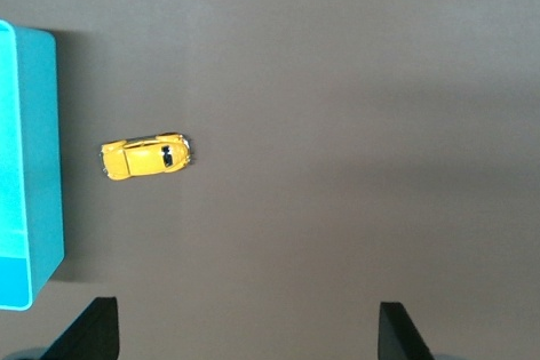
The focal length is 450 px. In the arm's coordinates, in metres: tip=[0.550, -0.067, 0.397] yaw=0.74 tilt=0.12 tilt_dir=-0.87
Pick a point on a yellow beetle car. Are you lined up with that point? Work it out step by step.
Yellow beetle car: pixel (165, 153)
Where the gripper would land: (270, 142)
Offset right in the image ≈ -0.127 m
Offset up in the image ≈ -0.007 m
Image right, in the arm's axes = (cos(yaw), sin(yaw)) = (cos(0.74), sin(0.74)) = (0.738, 0.674)
Image up, in the arm's axes = (-sin(yaw), cos(yaw)) = (-0.674, 0.738)
Move = offset right * image right + offset up * image up = -0.127 * (0.738, 0.674) + (-0.007) * (-0.674, 0.738) = (-0.089, -0.091) m
Goal = tip + move = (0.550, -0.067) + (-0.089, -0.091) = (0.461, -0.158) m
Length of the move = sqrt((-0.089)^2 + (-0.091)^2) = 0.127 m
Lined up (within 0.02 m)? 0.127 >= 0.02, so no
